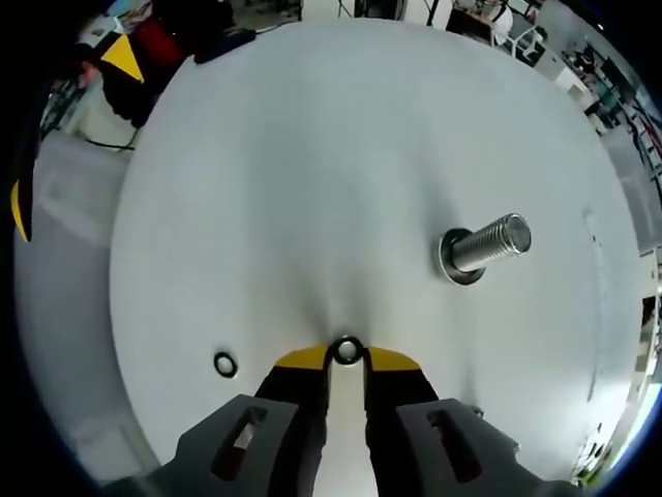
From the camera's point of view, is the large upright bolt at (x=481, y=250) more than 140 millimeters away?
no
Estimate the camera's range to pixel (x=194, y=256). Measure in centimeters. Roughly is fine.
approximately 13 centimeters
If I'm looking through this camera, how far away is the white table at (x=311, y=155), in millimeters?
approximately 146 millimeters
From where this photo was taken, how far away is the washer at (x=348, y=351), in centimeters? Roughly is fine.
approximately 12 centimeters
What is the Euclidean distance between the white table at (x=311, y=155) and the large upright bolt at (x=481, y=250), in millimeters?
approximately 124 millimeters
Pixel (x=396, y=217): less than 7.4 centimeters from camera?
no
